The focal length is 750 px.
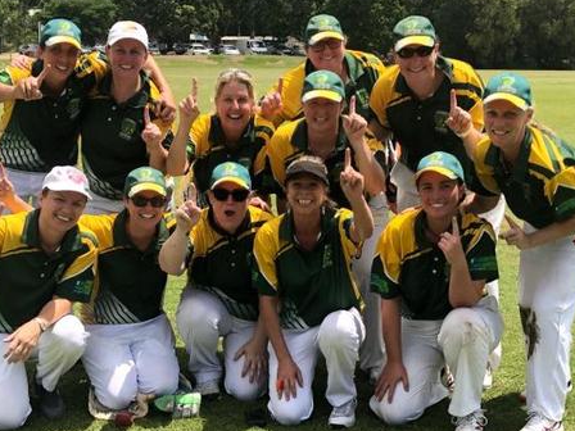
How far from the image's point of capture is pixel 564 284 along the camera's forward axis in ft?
16.2

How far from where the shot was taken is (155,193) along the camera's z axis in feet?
17.3

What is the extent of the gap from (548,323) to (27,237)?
3536mm

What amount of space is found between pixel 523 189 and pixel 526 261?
667 mm

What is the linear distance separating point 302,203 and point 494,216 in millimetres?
1812

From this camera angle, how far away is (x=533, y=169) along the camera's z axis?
465 centimetres

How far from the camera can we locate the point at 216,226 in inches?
221

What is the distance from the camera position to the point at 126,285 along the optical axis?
5.61 metres

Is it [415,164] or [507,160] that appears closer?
[507,160]

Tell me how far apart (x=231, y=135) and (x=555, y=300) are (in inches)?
108

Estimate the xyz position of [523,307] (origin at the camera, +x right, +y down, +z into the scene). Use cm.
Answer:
(164, 64, 523)

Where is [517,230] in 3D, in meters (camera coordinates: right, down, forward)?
(1.47, 0.09, 4.79)

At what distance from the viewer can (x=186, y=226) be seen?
506 cm

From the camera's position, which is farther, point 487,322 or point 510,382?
point 510,382

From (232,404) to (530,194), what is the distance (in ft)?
8.51

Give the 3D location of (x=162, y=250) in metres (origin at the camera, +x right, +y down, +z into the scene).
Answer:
(-0.88, 0.25, 5.30)

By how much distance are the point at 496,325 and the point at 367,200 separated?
4.89 ft

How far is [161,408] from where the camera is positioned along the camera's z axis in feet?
17.4

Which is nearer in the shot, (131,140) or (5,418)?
(5,418)

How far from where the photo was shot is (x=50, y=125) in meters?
6.32

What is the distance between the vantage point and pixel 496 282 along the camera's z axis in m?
5.77
